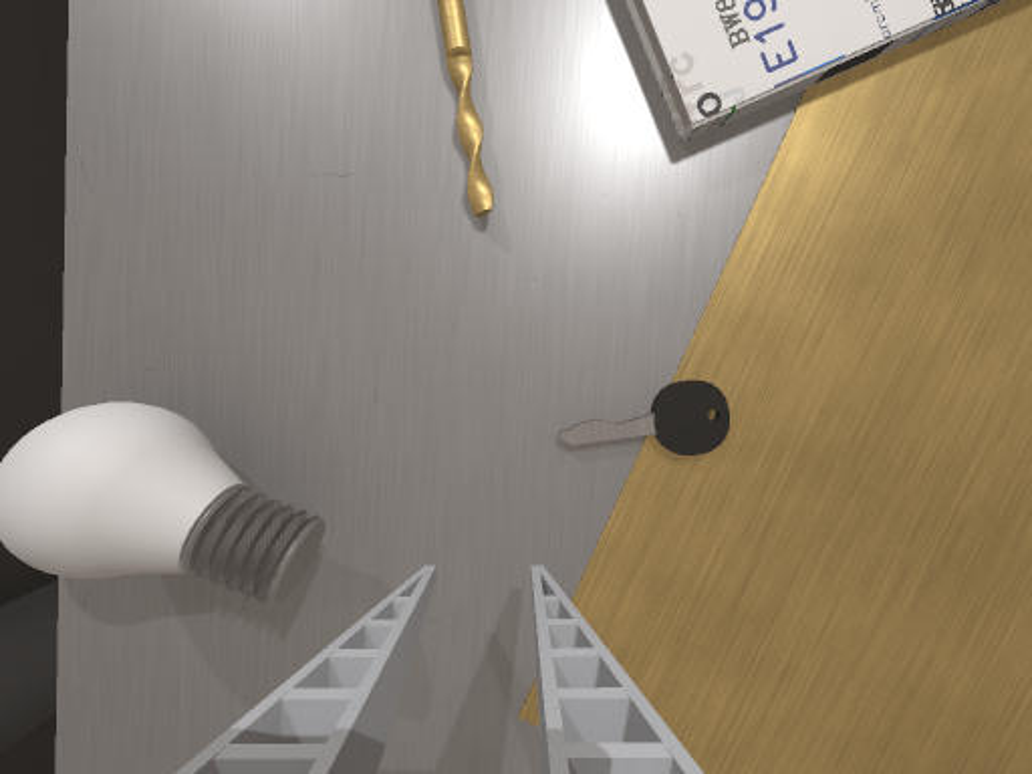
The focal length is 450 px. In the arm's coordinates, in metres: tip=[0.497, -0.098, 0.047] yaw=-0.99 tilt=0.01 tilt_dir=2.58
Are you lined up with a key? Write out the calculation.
Key: pixel (668, 420)
Going straight down, the gripper lands at: (488, 547)
Gap right in the image ≈ 0.058 m
Gap up in the image ≈ 0.043 m
Image right, in the arm's axes = (cos(yaw), sin(yaw)) = (cos(-0.99), sin(-0.99)) = (0.549, -0.836)
Image up, in the arm's axes = (-sin(yaw), cos(yaw)) = (0.836, 0.549)
Move = gap right · image right + gap up · image up = 0.058 · (0.549, -0.836) + 0.043 · (0.836, 0.549) = (0.068, -0.025) m
New position = tip + move = (0.497, -0.098) + (0.068, -0.025) = (0.565, -0.123) m
Distance to move = √(0.068² + (-0.025)²) = 0.072 m
Lined up (within 0.02 m)? 0.072 ≥ 0.02, so no
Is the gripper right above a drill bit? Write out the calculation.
Drill bit: pixel (468, 113)
Going straight down, the gripper lands at: (488, 547)
Gap right in the image ≈ -0.005 m
Gap up in the image ≈ 0.138 m
Image right, in the arm's axes = (cos(yaw), sin(yaw)) = (cos(-0.99), sin(-0.99)) = (0.549, -0.836)
Image up, in the arm's axes = (-sin(yaw), cos(yaw)) = (0.836, 0.549)
Move = gap right · image right + gap up · image up = -0.005 · (0.549, -0.836) + 0.138 · (0.836, 0.549) = (0.113, 0.080) m
New position = tip + move = (0.497, -0.098) + (0.113, 0.080) = (0.610, -0.018) m
Distance to move = √(0.113² + 0.080²) = 0.138 m
Lined up (within 0.02 m)? 0.138 ≥ 0.02, so no
